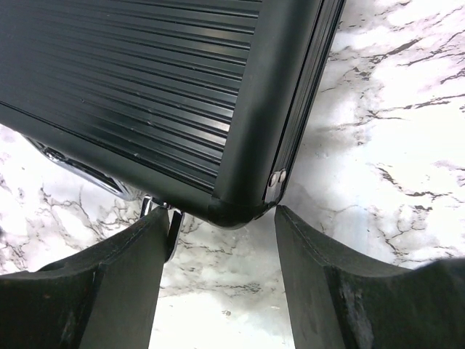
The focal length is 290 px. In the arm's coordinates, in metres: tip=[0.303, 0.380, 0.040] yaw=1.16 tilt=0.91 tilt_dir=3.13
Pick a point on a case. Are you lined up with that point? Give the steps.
Case: pixel (179, 98)
Spot straight below the gripper: (243, 206)
Offset right in the image ≈ 0.005 m, after correcting for the viewing angle (in raw pixels, the point is left of the landing spot)
Offset up in the image ≈ 0.051 m
Image right, in the arm's axes = (cos(yaw), sin(yaw)) = (cos(1.16), sin(1.16)) = (0.399, 0.917)
Image up, in the arm's axes = (-sin(yaw), cos(yaw)) = (-0.917, 0.399)
Move = offset right × image right + offset up × image up = 0.005 × (0.399, 0.917) + 0.051 × (-0.917, 0.399) = (-0.045, 0.025) m
Target = tip + move = (0.303, 0.380) + (-0.045, 0.025) = (0.258, 0.405) m
Distance to move = √((-0.045)² + 0.025²) = 0.051 m
Lined up (within 0.02 m)? 0.051 ≥ 0.02, so no
